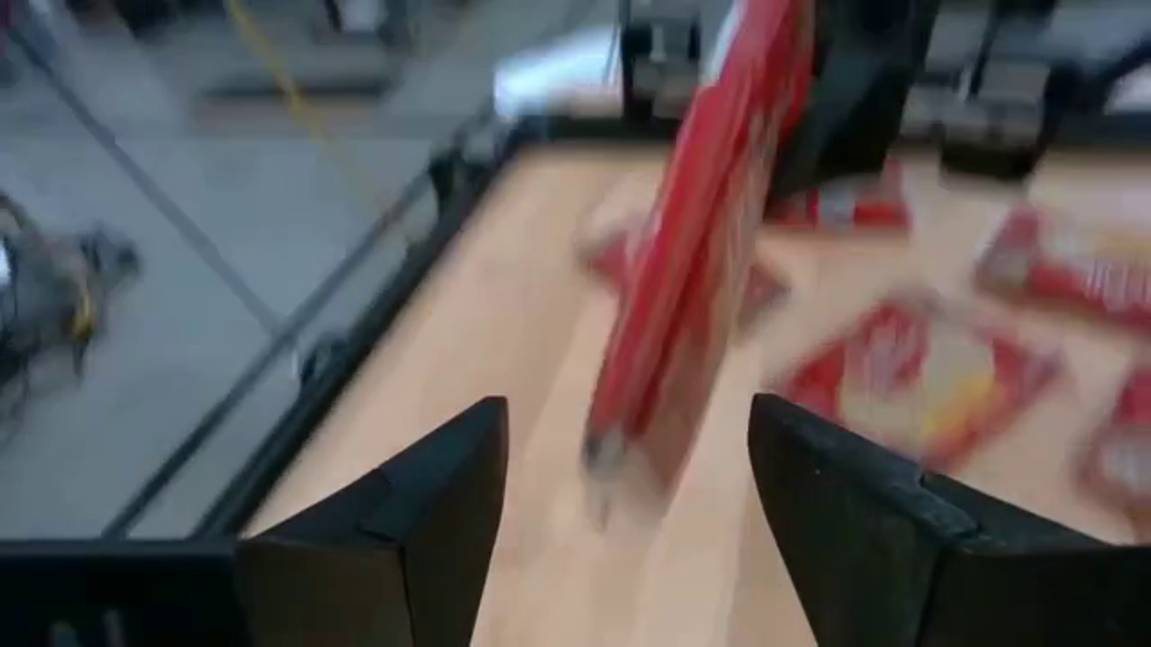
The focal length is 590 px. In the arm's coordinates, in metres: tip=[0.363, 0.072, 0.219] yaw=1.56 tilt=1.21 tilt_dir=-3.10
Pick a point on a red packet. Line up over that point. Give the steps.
Red packet: pixel (925, 380)
Going straight down, the gripper lands at: (633, 430)
Error right in the image ≈ 0.177 m
Error up in the image ≈ 0.185 m
Image right, in the arm's axes = (cos(yaw), sin(yaw)) = (cos(1.56), sin(1.56)) = (0.011, 1.000)
Image up, in the arm's axes = (-sin(yaw), cos(yaw)) = (-1.000, 0.011)
Move = error right × image right + error up × image up = 0.177 × (0.011, 1.000) + 0.185 × (-1.000, 0.011) = (-0.183, 0.179) m
Goal = tip + move = (0.363, 0.072) + (-0.183, 0.179) = (0.180, 0.251) m
Distance to move = √((-0.183)² + 0.179²) = 0.256 m
Lined up before the move (within 0.02 m)? 0.256 ≥ 0.02, so no
